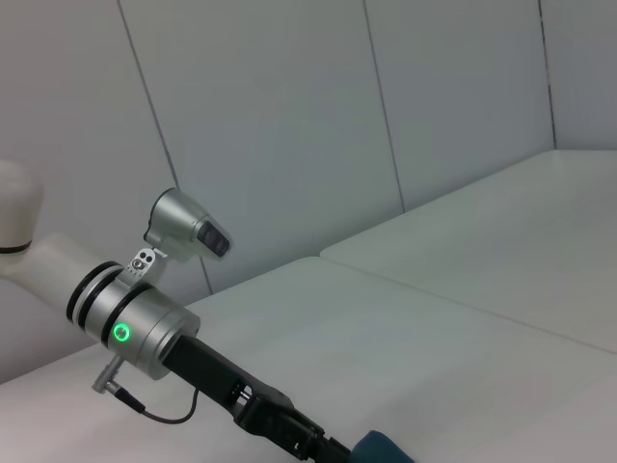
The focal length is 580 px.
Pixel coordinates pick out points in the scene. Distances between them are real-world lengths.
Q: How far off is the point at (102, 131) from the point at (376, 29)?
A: 47.7cm
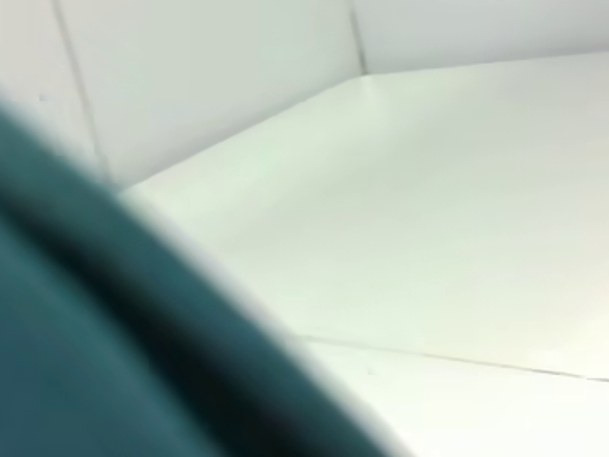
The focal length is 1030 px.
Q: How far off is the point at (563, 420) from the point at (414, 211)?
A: 30.9cm
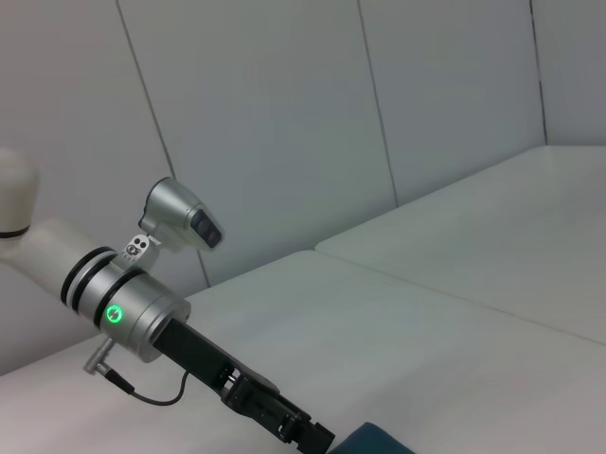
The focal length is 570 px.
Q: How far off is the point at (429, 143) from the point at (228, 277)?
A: 45.9cm
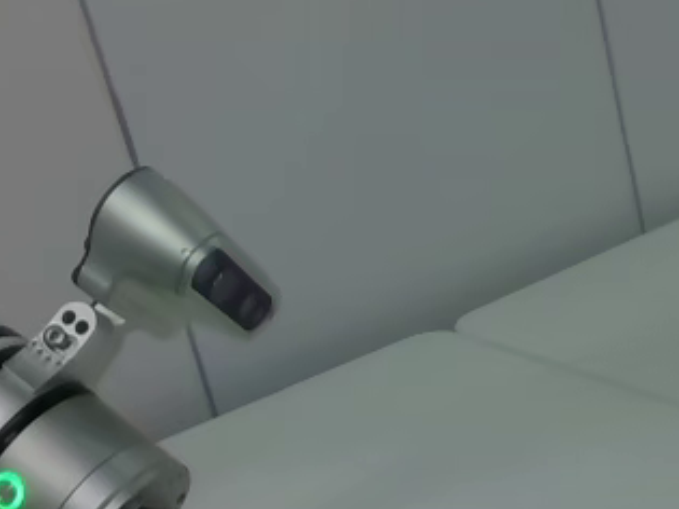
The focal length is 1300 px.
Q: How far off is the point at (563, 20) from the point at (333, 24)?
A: 19.2cm
